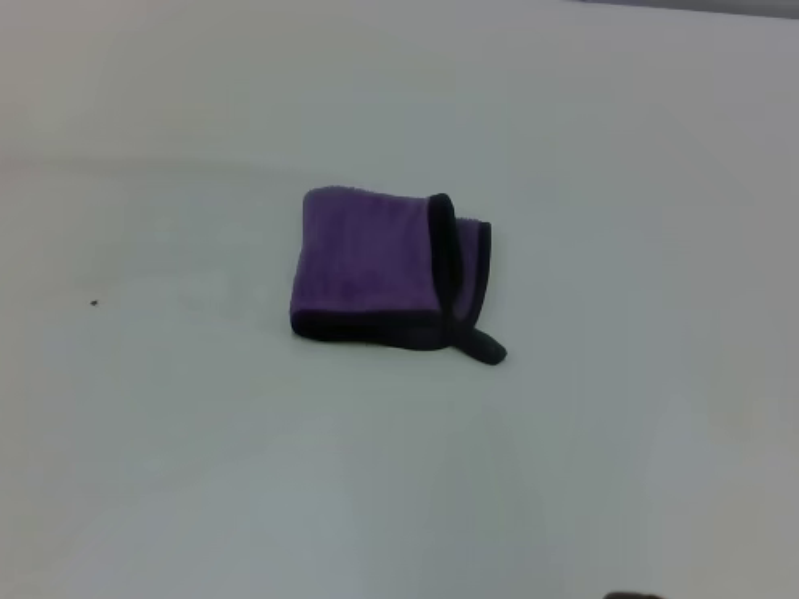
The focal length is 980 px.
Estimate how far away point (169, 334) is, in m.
0.581
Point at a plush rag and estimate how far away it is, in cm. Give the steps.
Position in the image: (393, 272)
Edge pixels: (299, 258), (486, 282)
Span in pixels = sqrt((486 - 299)**2 + (282 - 258)**2) = 189 px
Physical span ~ 11.5 cm
Depth = focal length * physical span / span in pixels = 980 * 11.5 / 189 = 59.6 cm
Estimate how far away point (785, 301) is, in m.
0.606
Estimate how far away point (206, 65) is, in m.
0.714
